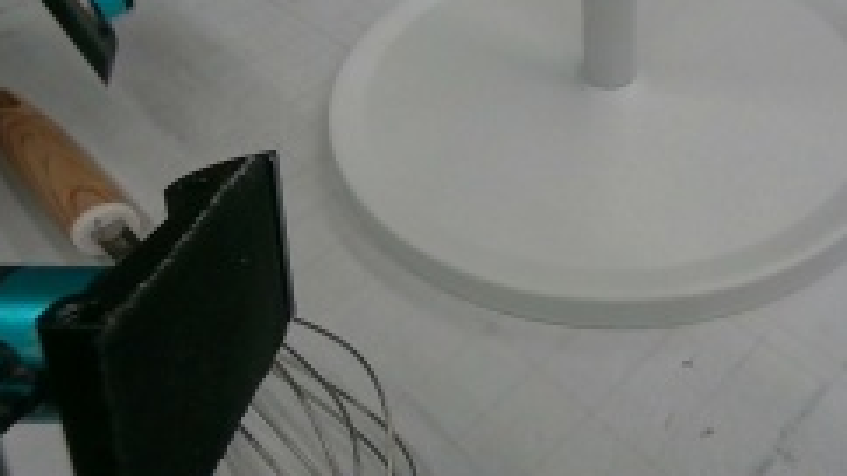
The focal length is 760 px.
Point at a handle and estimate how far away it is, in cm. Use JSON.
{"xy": [82, 197], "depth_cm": 23.6}
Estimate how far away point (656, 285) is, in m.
0.21
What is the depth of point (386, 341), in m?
0.22
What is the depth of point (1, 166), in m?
0.29
